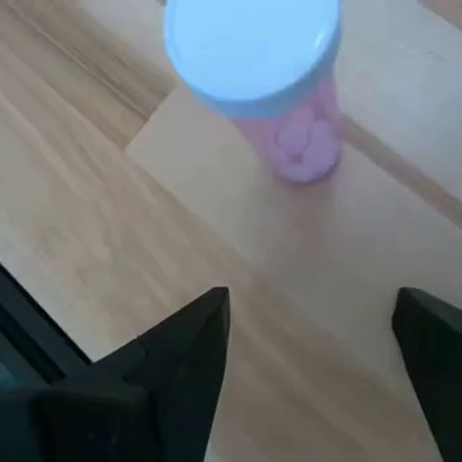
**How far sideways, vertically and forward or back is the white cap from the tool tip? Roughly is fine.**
left by 1 cm / up by 6 cm / back by 4 cm

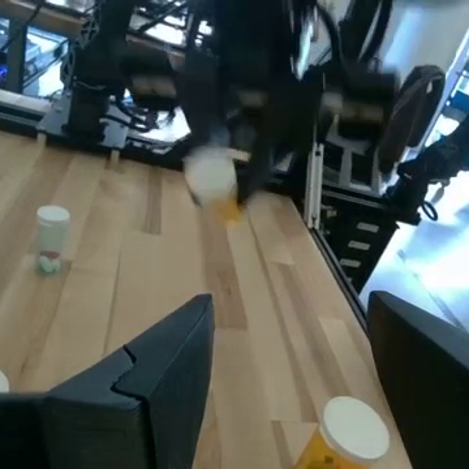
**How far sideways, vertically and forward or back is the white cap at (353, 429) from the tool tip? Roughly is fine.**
right by 5 cm / down by 15 cm / forward by 11 cm

